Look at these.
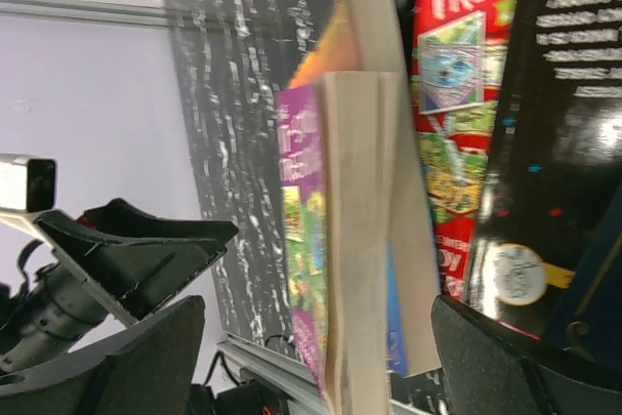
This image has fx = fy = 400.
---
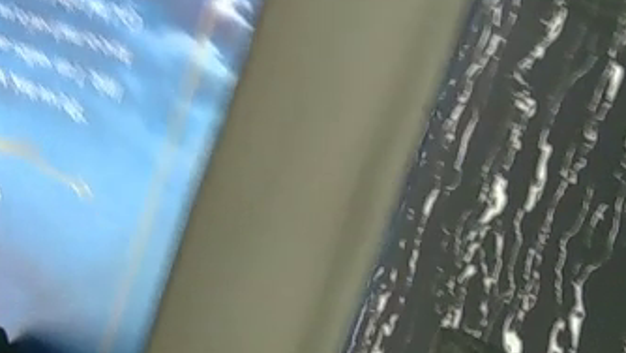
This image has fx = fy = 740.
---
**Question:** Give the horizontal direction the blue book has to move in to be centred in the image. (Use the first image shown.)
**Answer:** Left

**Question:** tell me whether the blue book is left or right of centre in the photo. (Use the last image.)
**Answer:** Left

